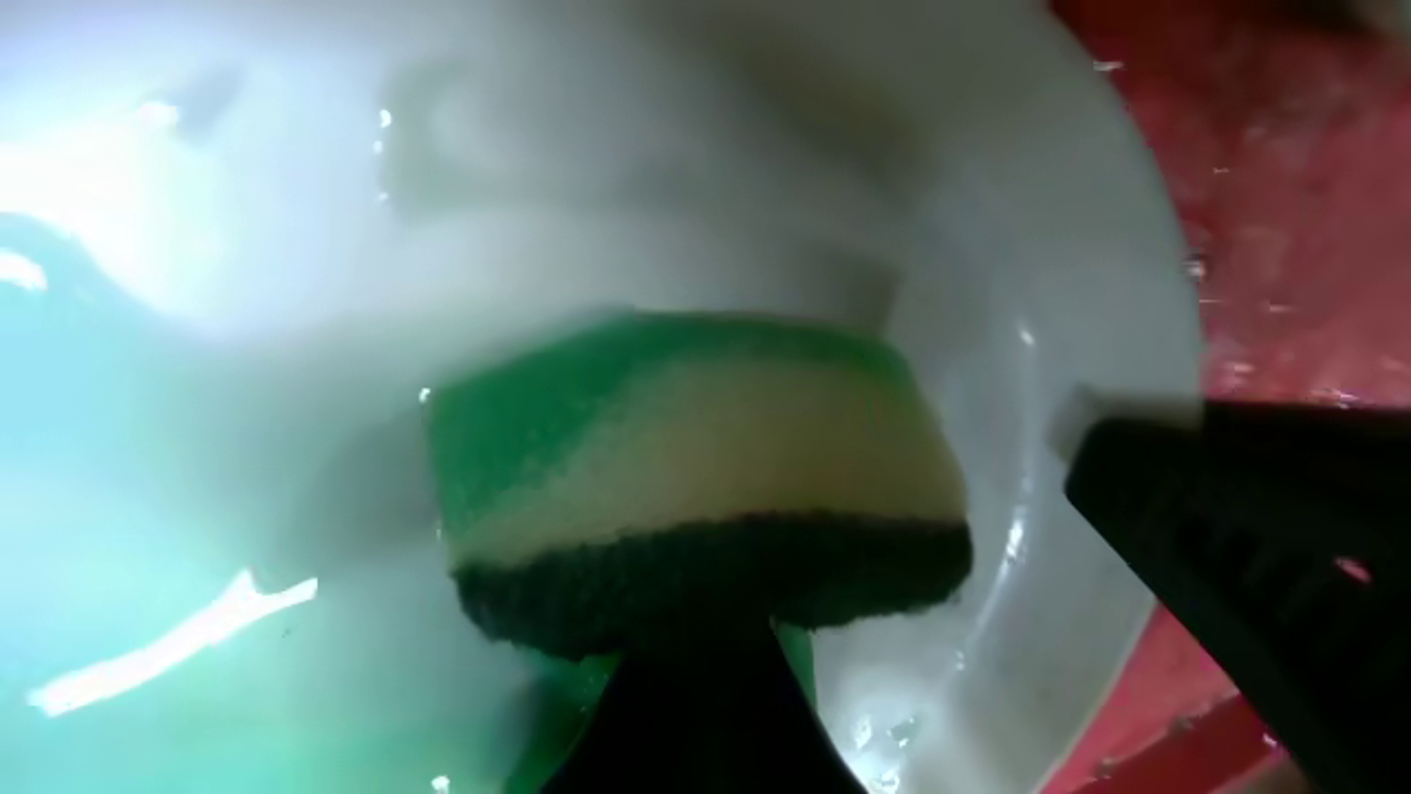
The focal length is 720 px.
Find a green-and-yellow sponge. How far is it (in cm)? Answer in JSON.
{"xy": [695, 477], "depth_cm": 7.2}
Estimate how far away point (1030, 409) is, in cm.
9.9
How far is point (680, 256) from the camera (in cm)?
7.2
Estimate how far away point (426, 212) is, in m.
0.060
